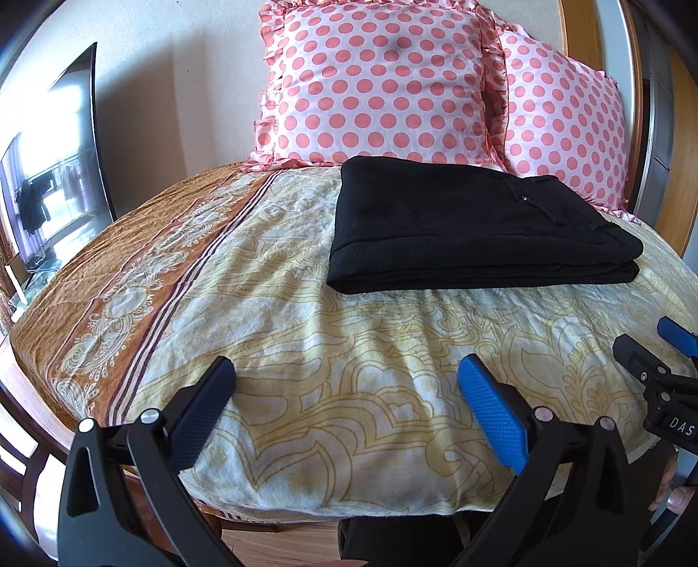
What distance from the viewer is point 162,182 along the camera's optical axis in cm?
60.5

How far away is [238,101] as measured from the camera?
487 mm

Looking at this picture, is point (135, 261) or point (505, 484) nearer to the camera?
point (505, 484)

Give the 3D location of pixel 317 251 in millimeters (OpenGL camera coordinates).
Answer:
(-22, 25, -196)

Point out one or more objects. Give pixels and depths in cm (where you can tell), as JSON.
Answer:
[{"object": "TV screen", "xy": [48, 183]}, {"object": "patterned bedspread", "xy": [306, 332], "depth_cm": 13.3}]

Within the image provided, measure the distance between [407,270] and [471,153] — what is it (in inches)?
15.87

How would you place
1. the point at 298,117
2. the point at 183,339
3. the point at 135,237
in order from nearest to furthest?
the point at 183,339
the point at 135,237
the point at 298,117

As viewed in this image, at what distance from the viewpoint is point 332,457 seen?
8.2cm

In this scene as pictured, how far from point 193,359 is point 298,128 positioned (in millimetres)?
440

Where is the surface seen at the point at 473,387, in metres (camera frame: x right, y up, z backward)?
(0.050, -0.040, -0.093)

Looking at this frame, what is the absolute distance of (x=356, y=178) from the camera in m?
0.238

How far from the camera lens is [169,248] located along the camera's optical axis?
214mm

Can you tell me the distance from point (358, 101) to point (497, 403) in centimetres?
47.9

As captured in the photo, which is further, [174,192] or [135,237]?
[174,192]

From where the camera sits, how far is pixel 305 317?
0.465 ft

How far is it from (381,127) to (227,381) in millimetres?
450

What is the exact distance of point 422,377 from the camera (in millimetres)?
110

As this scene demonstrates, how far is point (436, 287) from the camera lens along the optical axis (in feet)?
0.523
